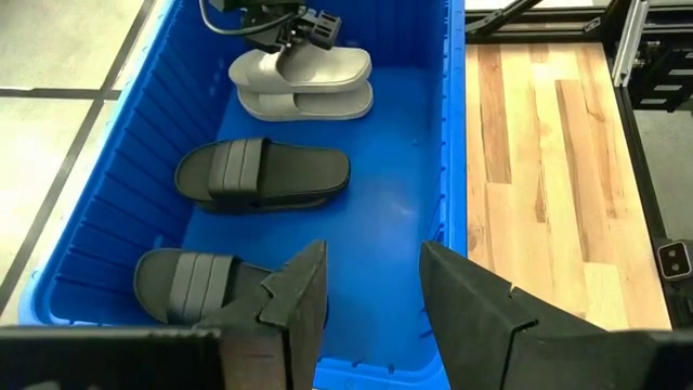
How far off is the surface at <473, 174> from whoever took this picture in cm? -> 56.9
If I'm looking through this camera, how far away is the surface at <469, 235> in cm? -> 53.0
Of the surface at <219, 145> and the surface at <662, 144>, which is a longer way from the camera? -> surface at <662, 144>
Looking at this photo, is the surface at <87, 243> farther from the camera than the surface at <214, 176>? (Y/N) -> N.
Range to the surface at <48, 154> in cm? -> 183.2
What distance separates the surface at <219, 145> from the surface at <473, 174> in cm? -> 39.9
